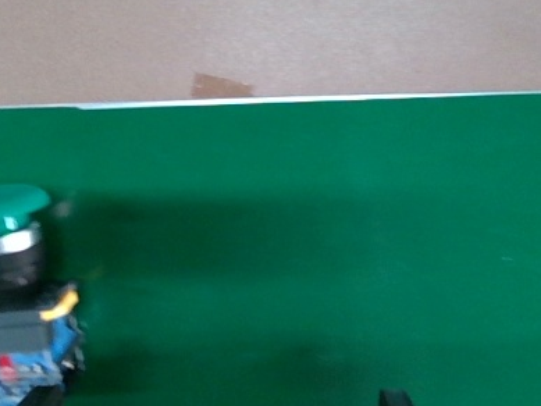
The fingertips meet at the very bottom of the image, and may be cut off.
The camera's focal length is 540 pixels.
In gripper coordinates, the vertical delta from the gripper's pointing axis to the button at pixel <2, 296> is 0.029 m up.
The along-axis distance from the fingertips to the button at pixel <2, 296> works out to 0.016 m.
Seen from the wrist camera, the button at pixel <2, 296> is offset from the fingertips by 0.074 m left.
